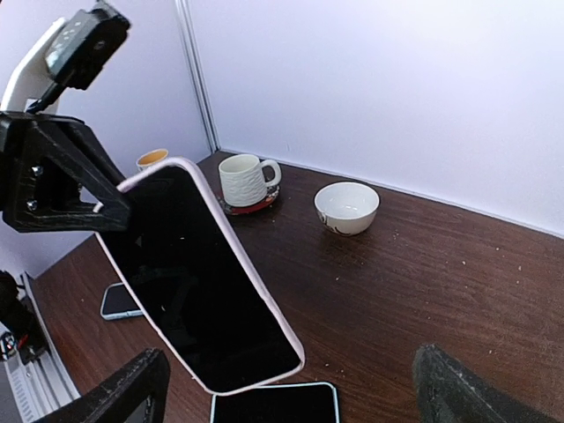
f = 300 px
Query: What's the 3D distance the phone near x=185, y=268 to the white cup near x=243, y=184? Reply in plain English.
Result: My estimate is 18.6 inches.
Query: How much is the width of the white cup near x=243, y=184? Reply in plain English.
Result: 5.3 inches wide.
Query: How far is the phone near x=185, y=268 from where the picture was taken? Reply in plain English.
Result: Looks like 6.3 inches.
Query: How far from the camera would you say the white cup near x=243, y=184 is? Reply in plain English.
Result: 24.6 inches, roughly.
